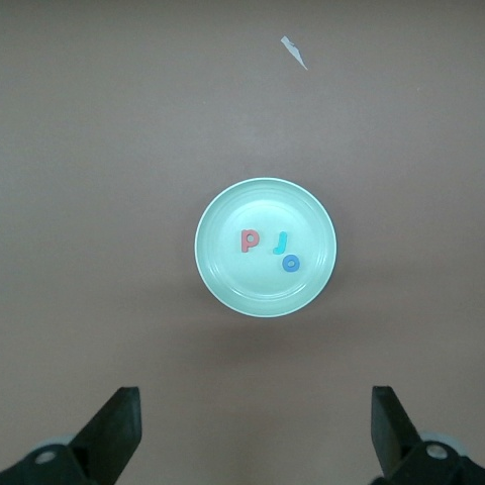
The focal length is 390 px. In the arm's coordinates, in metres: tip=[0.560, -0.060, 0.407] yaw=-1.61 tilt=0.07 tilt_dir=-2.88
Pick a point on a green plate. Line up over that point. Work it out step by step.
Green plate: at (266, 245)
Going straight down, the gripper lands at: (269, 246)
Gap right in the picture ≈ -0.004 m
Gap up in the picture ≈ 0.003 m
Picture right, in the arm's axes = (cos(yaw), sin(yaw)) = (cos(-1.61), sin(-1.61)) = (-0.039, -0.999)
Picture up, in the arm's axes = (-sin(yaw), cos(yaw)) = (0.999, -0.039)
Move = gap right × picture right + gap up × picture up = -0.004 × (-0.039, -0.999) + 0.003 × (0.999, -0.039) = (0.003, 0.004) m
New position = tip + move = (0.560, -0.060) + (0.003, 0.004) = (0.563, -0.056) m
Distance to move = √(0.003² + 0.004²) = 0.005 m
Lined up to begin with (within 0.02 m)? 0.005 < 0.02, so yes
